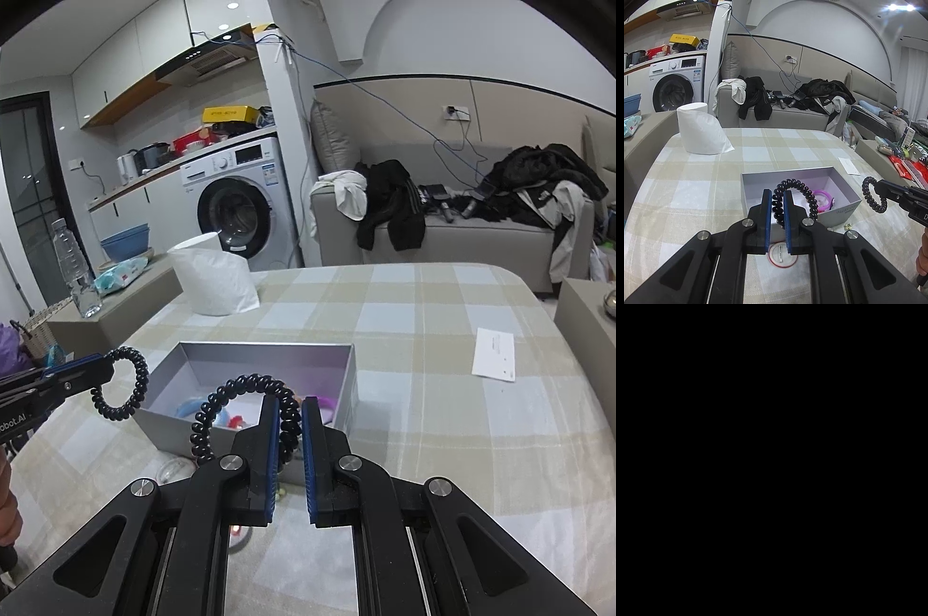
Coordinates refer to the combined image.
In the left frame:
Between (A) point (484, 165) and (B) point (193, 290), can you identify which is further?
(A) point (484, 165)

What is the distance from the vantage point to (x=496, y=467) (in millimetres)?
162

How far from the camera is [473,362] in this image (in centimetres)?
26.8

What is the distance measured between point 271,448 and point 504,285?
1.536 feet

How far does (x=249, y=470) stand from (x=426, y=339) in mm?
294

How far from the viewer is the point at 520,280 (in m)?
0.404

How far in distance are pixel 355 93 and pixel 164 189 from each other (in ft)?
4.416

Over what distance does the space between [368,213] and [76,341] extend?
113.4 centimetres

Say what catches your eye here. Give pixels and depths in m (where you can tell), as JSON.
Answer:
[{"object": "pale blue ring", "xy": [193, 407]}, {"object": "white card", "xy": [495, 354], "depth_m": 0.270}]

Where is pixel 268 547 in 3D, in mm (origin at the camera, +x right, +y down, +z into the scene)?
(-24, 158, 145)

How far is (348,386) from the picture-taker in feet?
0.667

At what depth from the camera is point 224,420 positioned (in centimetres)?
25.0

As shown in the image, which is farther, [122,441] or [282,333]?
[282,333]

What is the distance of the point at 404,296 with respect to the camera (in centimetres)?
42.0

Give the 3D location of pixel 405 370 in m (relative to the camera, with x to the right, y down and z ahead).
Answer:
(0.101, 0.062, 0.283)

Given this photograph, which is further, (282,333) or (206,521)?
(282,333)

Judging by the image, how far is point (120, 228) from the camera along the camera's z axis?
185.0cm

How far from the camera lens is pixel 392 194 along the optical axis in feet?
4.024
